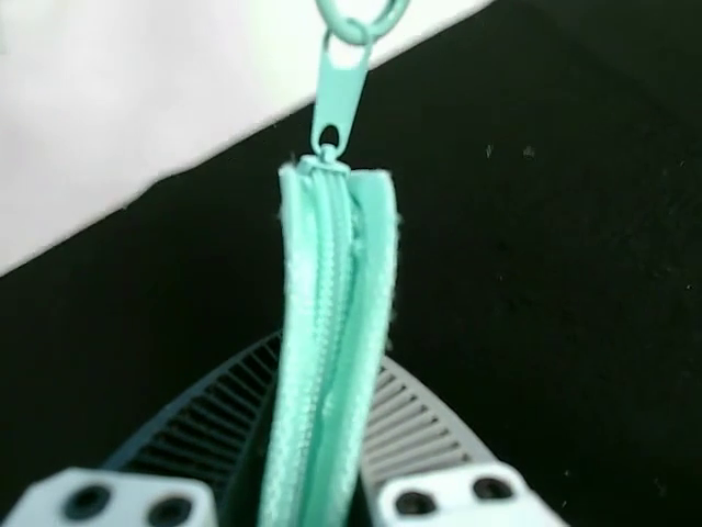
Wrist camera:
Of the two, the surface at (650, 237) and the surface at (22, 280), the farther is the surface at (22, 280).
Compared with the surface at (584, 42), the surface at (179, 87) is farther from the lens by 6.7 cm.
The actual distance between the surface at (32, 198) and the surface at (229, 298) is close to 25.7 cm.
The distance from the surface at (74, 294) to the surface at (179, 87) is 21.2 cm.
